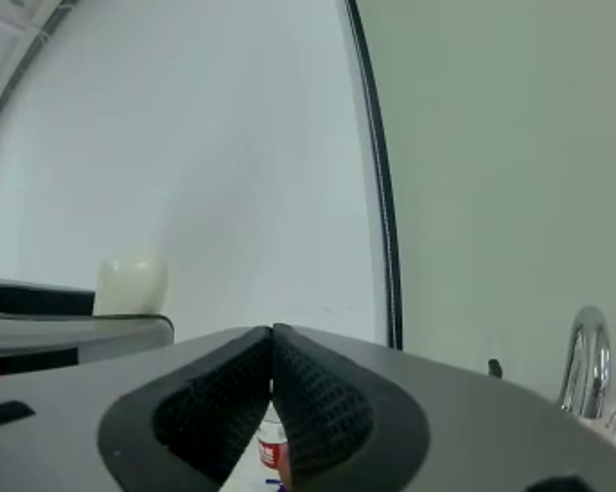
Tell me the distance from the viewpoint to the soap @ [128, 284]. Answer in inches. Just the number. 4.5
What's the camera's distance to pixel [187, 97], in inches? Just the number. 22.7
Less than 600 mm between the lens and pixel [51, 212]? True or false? False.
